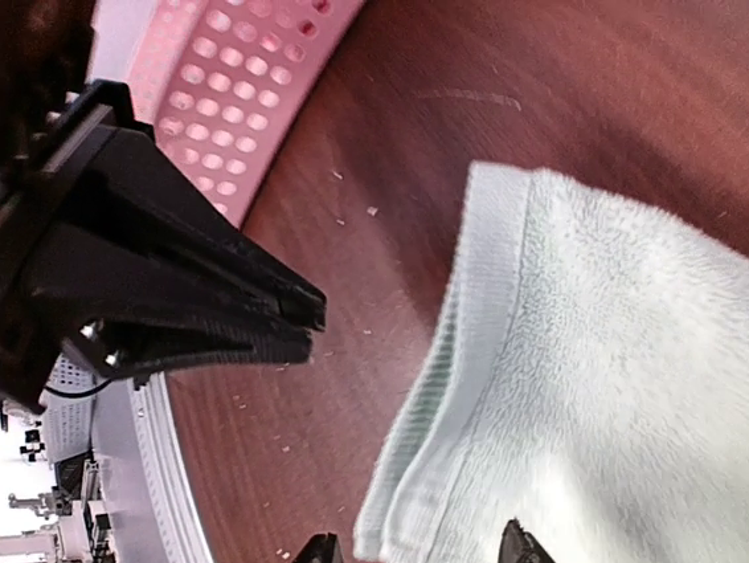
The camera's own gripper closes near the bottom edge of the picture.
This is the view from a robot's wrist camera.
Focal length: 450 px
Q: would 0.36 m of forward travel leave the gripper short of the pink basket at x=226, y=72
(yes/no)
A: No.
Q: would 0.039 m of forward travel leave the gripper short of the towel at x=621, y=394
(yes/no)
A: No.
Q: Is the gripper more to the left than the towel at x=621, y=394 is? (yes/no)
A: Yes.
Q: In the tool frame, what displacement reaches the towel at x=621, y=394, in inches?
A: right 2.0, up 1.1, forward 1.0
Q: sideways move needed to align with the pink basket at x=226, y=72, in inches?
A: left 3.9
